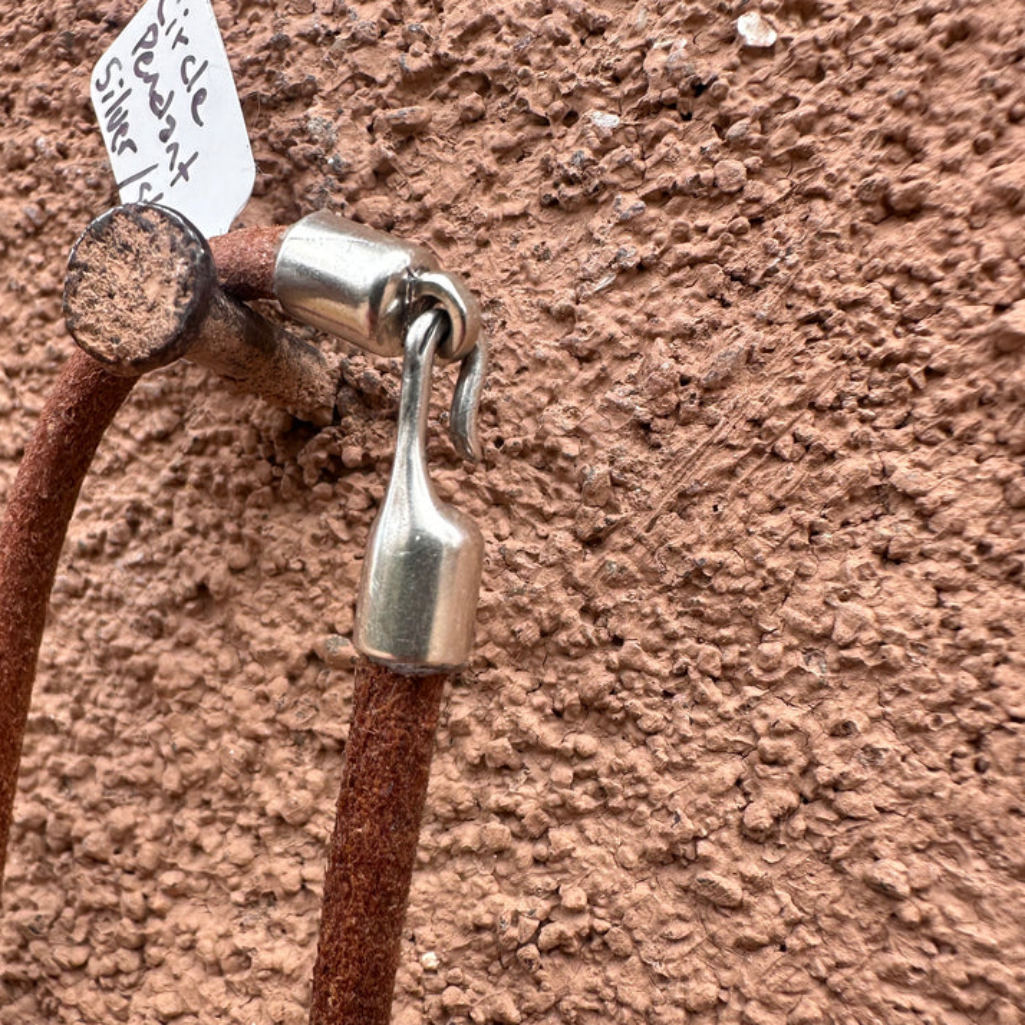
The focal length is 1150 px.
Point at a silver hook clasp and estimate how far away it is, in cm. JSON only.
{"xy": [421, 534], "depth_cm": 5.5}
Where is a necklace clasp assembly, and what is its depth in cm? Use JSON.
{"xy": [412, 511], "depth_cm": 5.6}
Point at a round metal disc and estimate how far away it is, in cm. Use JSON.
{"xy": [137, 287], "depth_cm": 6.0}
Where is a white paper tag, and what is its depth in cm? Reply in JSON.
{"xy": [175, 108], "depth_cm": 7.7}
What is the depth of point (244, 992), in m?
0.074
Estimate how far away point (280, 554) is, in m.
0.077
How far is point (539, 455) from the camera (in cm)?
7.2
